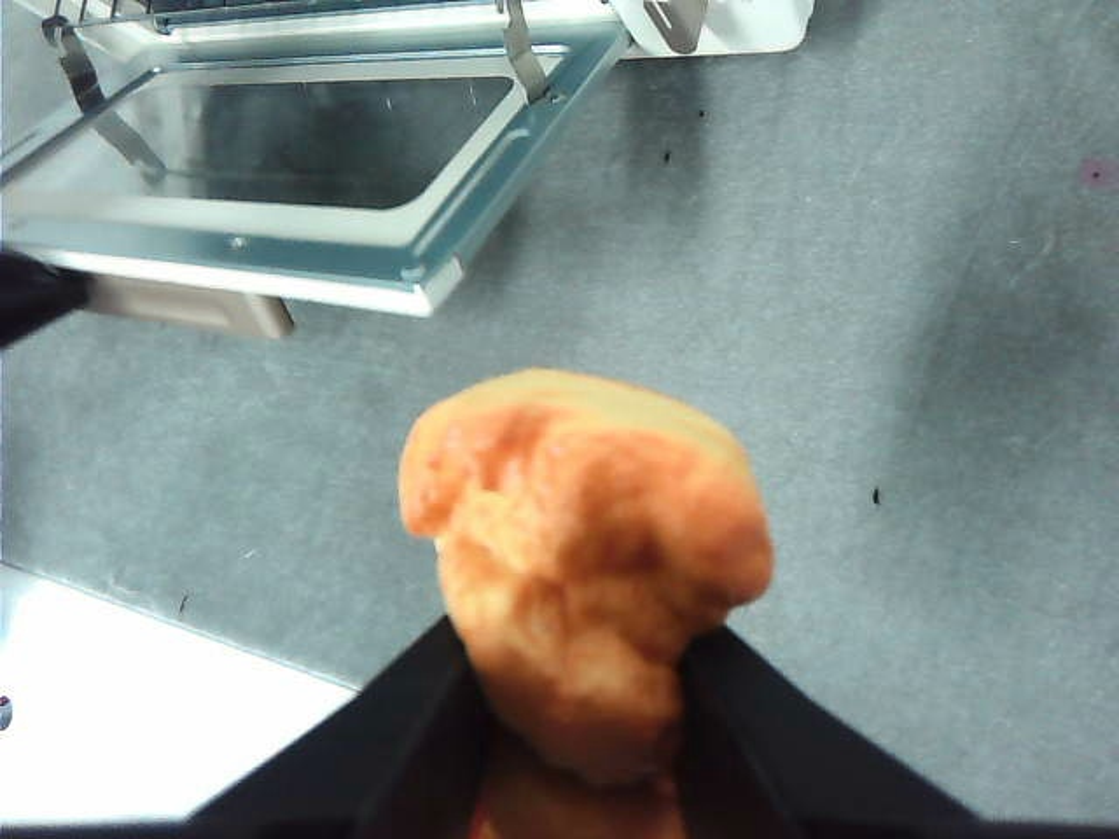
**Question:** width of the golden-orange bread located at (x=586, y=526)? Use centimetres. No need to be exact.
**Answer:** About 4cm, judging by the image.

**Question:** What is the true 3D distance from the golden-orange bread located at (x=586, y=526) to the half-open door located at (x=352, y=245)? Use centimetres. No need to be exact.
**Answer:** They're about 17cm apart.

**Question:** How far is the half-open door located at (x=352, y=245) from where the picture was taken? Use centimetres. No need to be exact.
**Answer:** Around 23cm.

